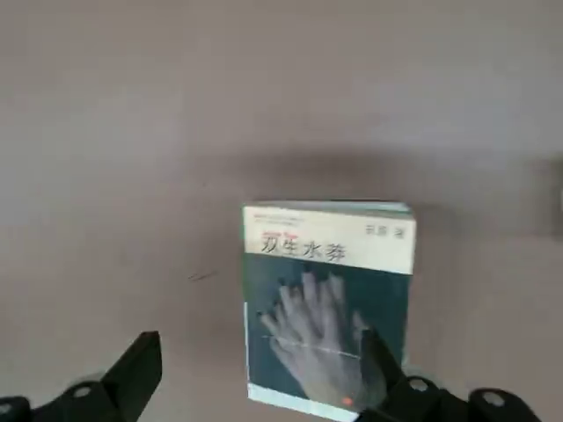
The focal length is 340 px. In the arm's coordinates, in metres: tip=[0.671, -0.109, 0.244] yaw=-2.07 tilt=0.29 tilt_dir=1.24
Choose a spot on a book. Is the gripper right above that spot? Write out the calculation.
Book: pixel (327, 264)
Going straight down, the gripper lands at: (328, 239)
Offset right in the image ≈ -0.001 m
Offset up in the image ≈ -0.026 m
Image right, in the arm's axes = (cos(yaw), sin(yaw)) = (cos(-2.07), sin(-2.07)) = (-0.479, -0.878)
Image up, in the arm's axes = (-sin(yaw), cos(yaw)) = (0.878, -0.479)
Move = offset right × image right + offset up × image up = -0.001 × (-0.479, -0.878) + (-0.026) × (0.878, -0.479) = (-0.022, 0.013) m
Target = tip + move = (0.671, -0.109) + (-0.022, 0.013) = (0.649, -0.096) m
Length of the move = √((-0.022)² + 0.013²) = 0.026 m
Lined up (within 0.02 m)? 0.026 ≥ 0.02, so no
